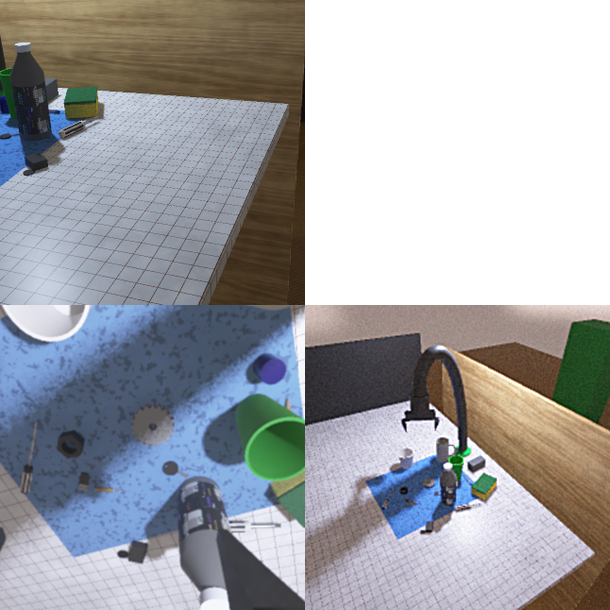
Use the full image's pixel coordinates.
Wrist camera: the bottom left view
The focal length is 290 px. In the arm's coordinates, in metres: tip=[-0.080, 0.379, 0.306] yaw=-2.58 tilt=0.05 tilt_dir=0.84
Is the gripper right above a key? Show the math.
Key: at (172, 469)
Where the gripper would land: (143, 389)
Offset right in the picture ≈ 0.041 m
Offset up in the picture ≈ -0.111 m
Picture right, in the arm's axes = (cos(yaw), sin(yaw)) = (cos(-2.58), sin(-2.58)) = (-0.846, -0.533)
Picture up, in the arm's axes = (-sin(yaw), cos(yaw)) = (0.533, -0.846)
Move = offset right × picture right + offset up × picture up = 0.041 × (-0.846, -0.533) + (-0.111) × (0.533, -0.846) = (-0.094, 0.072) m
Goal = tip + move = (-0.080, 0.379) + (-0.094, 0.072) = (-0.174, 0.451) m
Length of the move = √((-0.094)² + 0.072²) = 0.118 m
Lined up (within 0.02 m)? 0.118 ≥ 0.02, so no
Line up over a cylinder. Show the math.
Cylinder: at (269, 368)
Where the gripper would land: (143, 389)
Offset right in the picture ≈ 0.135 m
Offset up in the picture ≈ 0.034 m
Picture right, in the arm's axes = (cos(yaw), sin(yaw)) = (cos(-2.58), sin(-2.58)) = (-0.846, -0.533)
Picture up, in the arm's axes = (-sin(yaw), cos(yaw)) = (0.533, -0.846)
Move = offset right × picture right + offset up × picture up = 0.135 × (-0.846, -0.533) + 0.034 × (0.533, -0.846) = (-0.096, -0.101) m
Goal = tip + move = (-0.080, 0.379) + (-0.096, -0.101) = (-0.176, 0.278) m
Length of the move = √((-0.096)² + (-0.101)²) = 0.139 m
Already lined up (within 0.02 m)? 0.139 ≥ 0.02, so no
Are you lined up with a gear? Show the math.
Gear: at (156, 418)
Where the gripper would land: (143, 389)
Offset right in the picture ≈ 0.016 m
Offset up in the picture ≈ -0.033 m
Picture right, in the arm's axes = (cos(yaw), sin(yaw)) = (cos(-2.58), sin(-2.58)) = (-0.846, -0.533)
Picture up, in the arm's axes = (-sin(yaw), cos(yaw)) = (0.533, -0.846)
Move = offset right × picture right + offset up × picture up = 0.016 × (-0.846, -0.533) + (-0.033) × (0.533, -0.846) = (-0.031, 0.019) m
Goal = tip + move = (-0.080, 0.379) + (-0.031, 0.019) = (-0.111, 0.398) m
Length of the move = √((-0.031)² + 0.019²) = 0.036 m
Lined up (within 0.02 m)? 0.036 ≥ 0.02, so no
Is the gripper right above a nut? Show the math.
Nut: at (67, 448)
Where the gripper would land: (143, 389)
Offset right in the picture ≈ -0.106 m
Offset up in the picture ≈ -0.081 m
Picture right, in the arm's axes = (cos(yaw), sin(yaw)) = (cos(-2.58), sin(-2.58)) = (-0.846, -0.533)
Picture up, in the arm's axes = (-sin(yaw), cos(yaw)) = (0.533, -0.846)
Move = offset right × picture right + offset up × picture up = -0.106 × (-0.846, -0.533) + (-0.081) × (0.533, -0.846) = (0.047, 0.125) m
Goal = tip + move = (-0.080, 0.379) + (0.047, 0.125) = (-0.033, 0.504) m
Length of the move = √(0.047² + 0.125²) = 0.134 m
Lined up (within 0.02 m)? 0.134 ≥ 0.02, so no
